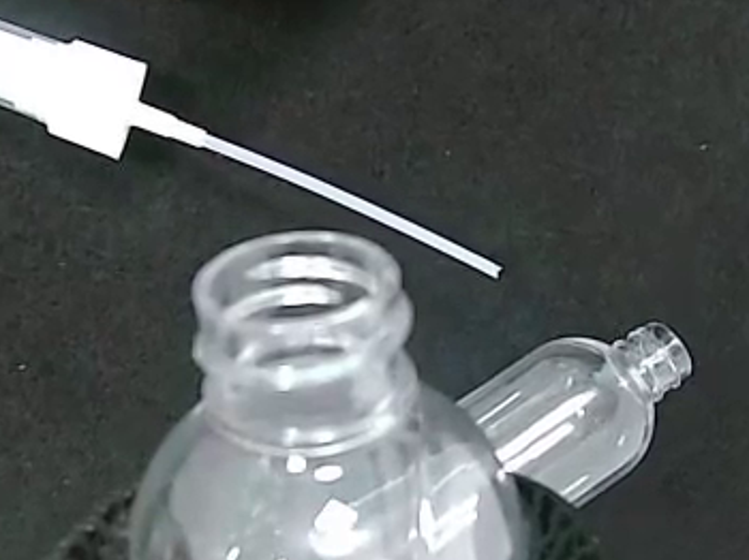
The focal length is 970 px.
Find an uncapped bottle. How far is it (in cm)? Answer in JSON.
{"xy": [572, 413], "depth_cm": 25.7}
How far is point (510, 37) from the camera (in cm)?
26.1
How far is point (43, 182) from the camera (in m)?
0.235
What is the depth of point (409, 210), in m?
0.261
